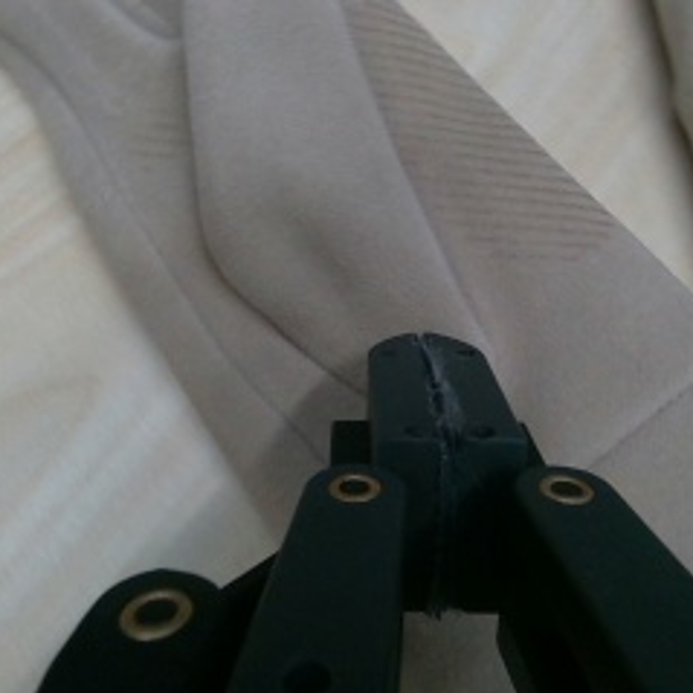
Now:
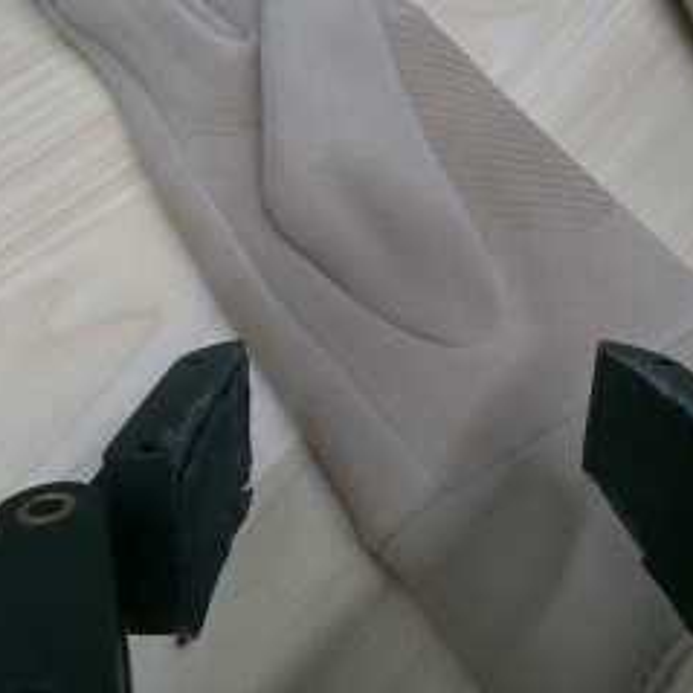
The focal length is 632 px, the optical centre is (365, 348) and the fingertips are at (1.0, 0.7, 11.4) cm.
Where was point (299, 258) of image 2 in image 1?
[248, 312]
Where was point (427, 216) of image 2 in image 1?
[391, 250]
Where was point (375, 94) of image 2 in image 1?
[333, 102]
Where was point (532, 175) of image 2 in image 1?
[517, 190]
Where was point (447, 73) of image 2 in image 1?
[418, 69]
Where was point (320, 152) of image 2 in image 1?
[260, 176]
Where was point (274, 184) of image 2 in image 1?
[210, 218]
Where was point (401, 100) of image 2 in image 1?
[363, 102]
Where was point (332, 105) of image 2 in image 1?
[272, 116]
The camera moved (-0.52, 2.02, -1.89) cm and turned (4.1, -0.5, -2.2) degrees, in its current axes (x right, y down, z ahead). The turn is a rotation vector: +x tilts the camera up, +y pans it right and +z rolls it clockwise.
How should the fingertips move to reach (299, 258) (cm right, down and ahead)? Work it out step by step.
In image 1: (248, 312)
Lens distortion: small
With the camera's turn undone = (248, 312) rotated by (-4.1, 0.5, 2.2) degrees = (254, 353)
Shift in y = 353 − 258 = 95 px
Pixels from centre = 353 − 348 = 5 px
Depth = (focal length × move down − pixels from centre × move ahead) / shift = (632 × 2.02 − 5 × (-1.89)) / 95 = (1276.64 − (-9.45)) / 95 = 1286.09 / 95 = 13.5 cm
Right of the camera = (x − centre x) × depth / focal length = (299 − 365) × 13.5 / 632 = -1.4 cm
Down from the camera = (y − centre y) × depth / focal length = (258 − 348) × 13.5 / 632 = -1.9 cm
Offset = (right, down, depth) − fingertips = (-1.4, -1.9, 13.5) − (1.0, 0.7, 11.4) = (-2.4, -2.6, 2.1) cm
Between the fingers? no
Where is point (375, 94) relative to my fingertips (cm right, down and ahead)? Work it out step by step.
In image 1: (333, 102)
Lens distortion: small
With the camera's turn undone = (333, 102) rotated by (-4.1, 0.5, 2.2) degrees = (348, 152)
Shift in y = 152 − 94 = 58 px
Pixels from centre = 152 − 348 = -196 px
Depth = (focal length × move down − pixels from centre × move ahead) / shift = (632 × 2.02 − (-196) × (-1.89)) / 58 = (1276.64 − 370.44) / 58 = 906.2 / 58 = 15.6 cm
Right of the camera = (x − centre x) × depth / focal length = (375 − 365) × 15.6 / 632 = 0.2 cm
Down from the camera = (y − centre y) × depth / focal length = (94 − 348) × 15.6 / 632 = -6.3 cm
Offset = (right, down, depth) − fingertips = (0.2, -6.3, 15.6) − (1.0, 0.7, 11.4) = (-0.8, -7.0, 4.2) cm
Between the fingers? no
